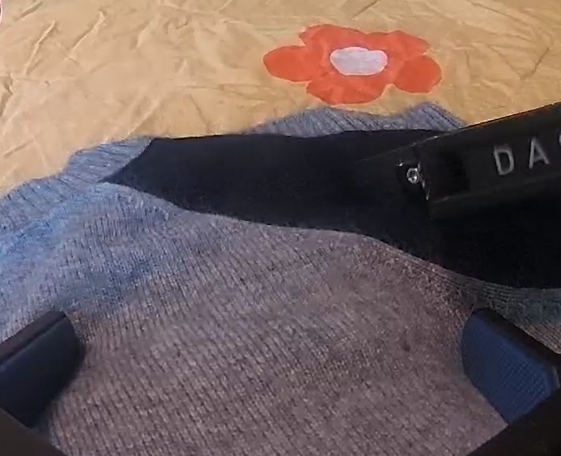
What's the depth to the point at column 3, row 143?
10in
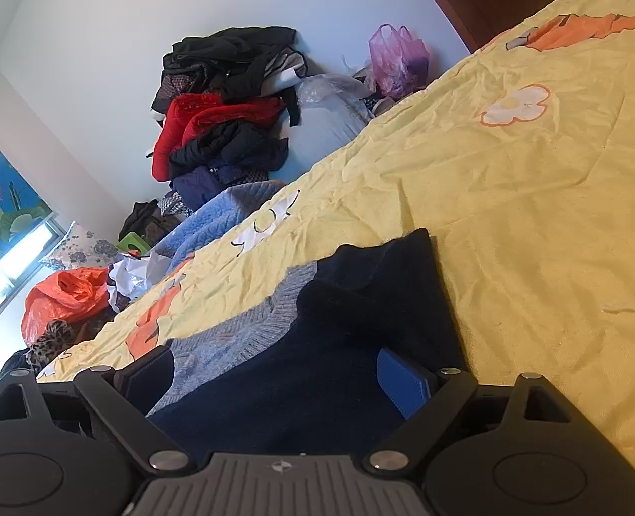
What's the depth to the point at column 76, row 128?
91in
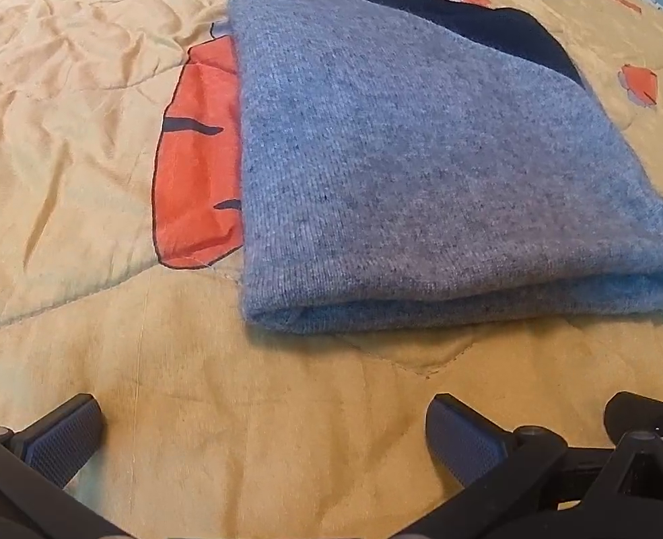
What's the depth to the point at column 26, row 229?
7in
